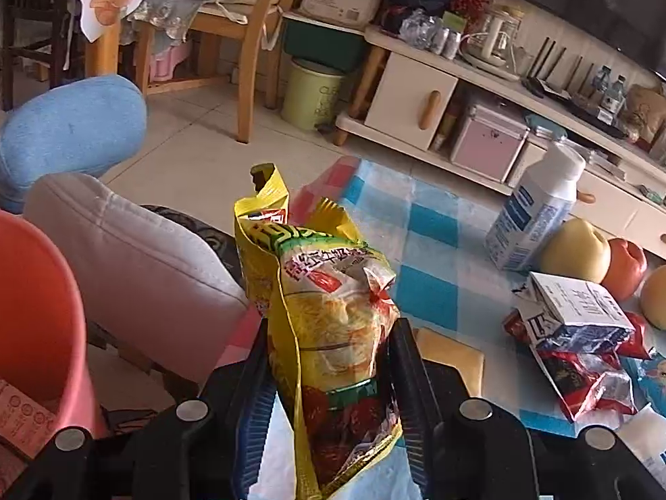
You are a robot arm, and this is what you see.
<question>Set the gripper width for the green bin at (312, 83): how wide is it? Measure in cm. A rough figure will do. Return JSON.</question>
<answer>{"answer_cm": 19}</answer>
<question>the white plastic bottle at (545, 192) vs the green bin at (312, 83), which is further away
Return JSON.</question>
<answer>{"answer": "green bin"}</answer>
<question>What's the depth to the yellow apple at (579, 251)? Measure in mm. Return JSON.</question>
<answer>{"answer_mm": 360}</answer>
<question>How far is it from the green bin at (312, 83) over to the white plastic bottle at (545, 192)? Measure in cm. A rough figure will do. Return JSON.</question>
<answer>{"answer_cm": 124}</answer>
